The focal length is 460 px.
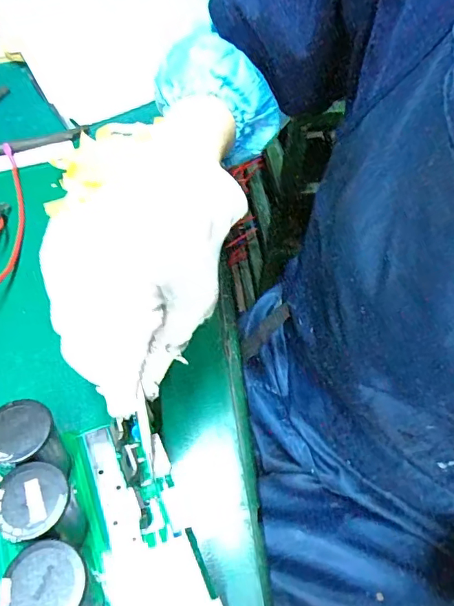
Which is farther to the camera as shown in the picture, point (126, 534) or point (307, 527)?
point (307, 527)

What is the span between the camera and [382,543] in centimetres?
33.8

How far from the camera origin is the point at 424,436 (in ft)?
0.95

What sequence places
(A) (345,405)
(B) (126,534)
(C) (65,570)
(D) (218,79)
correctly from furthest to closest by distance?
(A) (345,405) > (D) (218,79) > (B) (126,534) > (C) (65,570)

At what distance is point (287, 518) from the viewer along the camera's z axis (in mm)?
351

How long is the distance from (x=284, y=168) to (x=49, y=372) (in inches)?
16.07

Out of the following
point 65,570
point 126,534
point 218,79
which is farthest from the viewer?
point 218,79

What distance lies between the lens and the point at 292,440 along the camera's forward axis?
393mm

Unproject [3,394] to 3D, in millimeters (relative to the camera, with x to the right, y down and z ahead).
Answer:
(-149, 61, 302)

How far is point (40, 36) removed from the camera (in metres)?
0.61

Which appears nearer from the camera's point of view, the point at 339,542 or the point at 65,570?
the point at 65,570

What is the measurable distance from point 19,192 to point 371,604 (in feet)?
1.43

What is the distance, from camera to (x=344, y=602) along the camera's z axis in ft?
1.00

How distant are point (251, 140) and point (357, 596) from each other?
321 millimetres

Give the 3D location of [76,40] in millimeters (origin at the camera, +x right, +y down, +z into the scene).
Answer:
(-211, -366, 625)

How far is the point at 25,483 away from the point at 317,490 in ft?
0.82

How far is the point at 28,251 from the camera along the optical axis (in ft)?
1.24

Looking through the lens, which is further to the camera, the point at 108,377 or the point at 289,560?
the point at 289,560

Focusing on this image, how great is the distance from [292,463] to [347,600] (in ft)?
0.36

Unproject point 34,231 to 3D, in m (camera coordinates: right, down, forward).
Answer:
(-0.169, -0.063, 0.394)

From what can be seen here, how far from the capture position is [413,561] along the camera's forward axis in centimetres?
33.1

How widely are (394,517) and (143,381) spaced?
229 mm

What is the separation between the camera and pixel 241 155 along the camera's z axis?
350 mm
